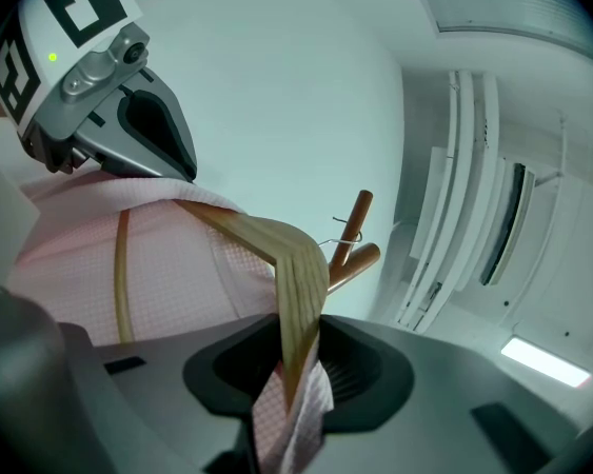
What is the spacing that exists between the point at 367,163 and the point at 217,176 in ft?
1.57

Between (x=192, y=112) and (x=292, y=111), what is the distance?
7.57 inches

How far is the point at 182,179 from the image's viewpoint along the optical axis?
0.374 ft

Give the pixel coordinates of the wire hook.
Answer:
(327,241)

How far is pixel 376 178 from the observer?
0.57 metres

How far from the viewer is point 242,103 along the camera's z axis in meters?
0.22

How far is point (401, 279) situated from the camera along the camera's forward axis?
104.5cm

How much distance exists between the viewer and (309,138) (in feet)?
1.08

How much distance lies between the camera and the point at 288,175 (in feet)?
1.09

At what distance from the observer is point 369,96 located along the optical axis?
0.39 meters

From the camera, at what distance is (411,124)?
0.64m

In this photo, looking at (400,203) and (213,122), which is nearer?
(213,122)

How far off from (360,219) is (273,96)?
0.940ft

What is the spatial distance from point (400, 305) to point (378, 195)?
0.91m

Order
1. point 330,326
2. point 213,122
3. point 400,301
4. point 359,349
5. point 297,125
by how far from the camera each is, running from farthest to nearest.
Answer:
point 400,301 → point 297,125 → point 213,122 → point 330,326 → point 359,349

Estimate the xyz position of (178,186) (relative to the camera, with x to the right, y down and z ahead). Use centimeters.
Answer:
(-10.5, -4.4, 12.0)

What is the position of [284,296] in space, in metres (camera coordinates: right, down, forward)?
(-0.008, 0.039, 0.100)

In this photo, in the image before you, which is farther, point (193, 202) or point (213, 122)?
point (213, 122)
